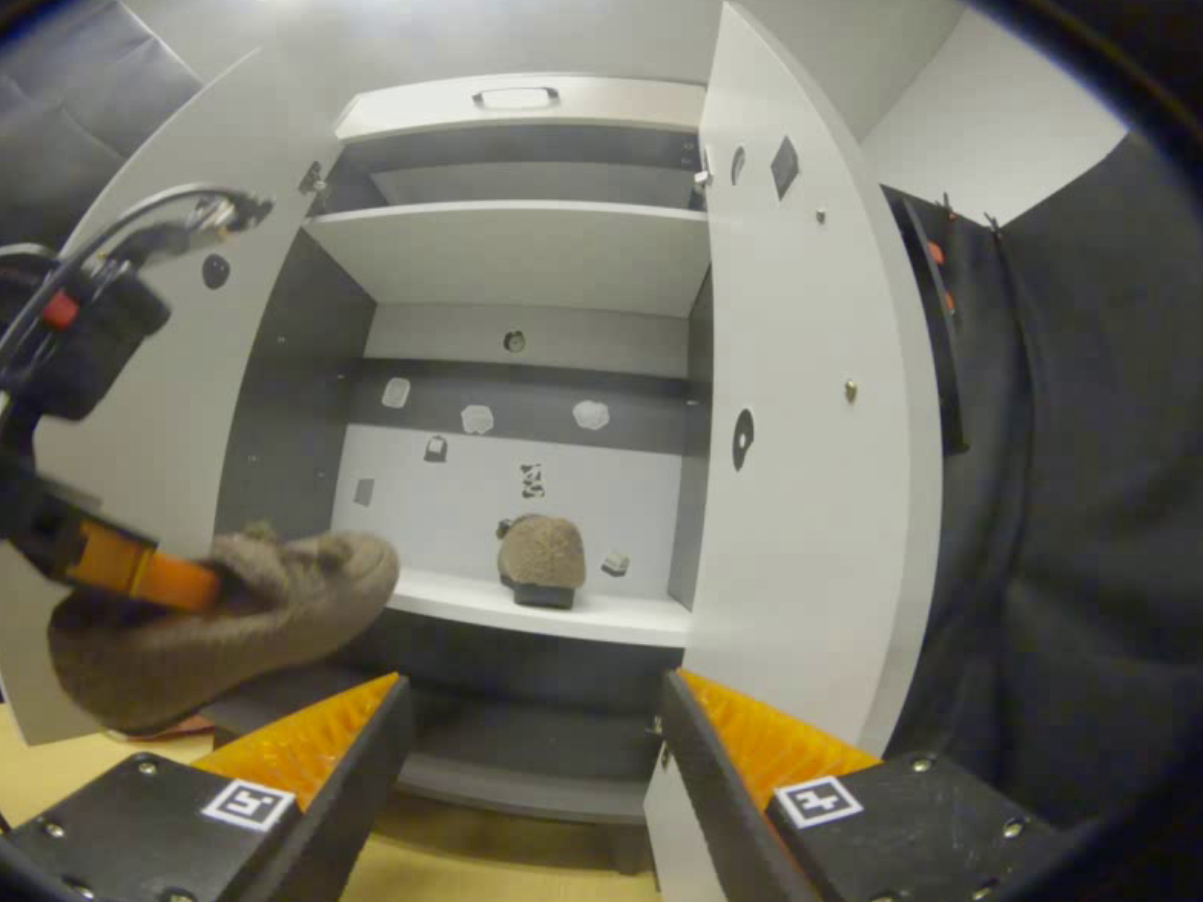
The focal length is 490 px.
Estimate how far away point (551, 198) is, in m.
0.63
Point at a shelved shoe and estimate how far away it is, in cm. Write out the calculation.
Pixel: (540, 556)
Edge pixels: (497, 562), (585, 562)
Span in the image = 585 - 497 = 88 px
Physical span ~ 8.0 cm
Depth = focal length * physical span / span in the image = 490 * 8.0 / 88 = 44.5 cm
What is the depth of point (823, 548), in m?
0.17
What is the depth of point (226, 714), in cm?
38.1
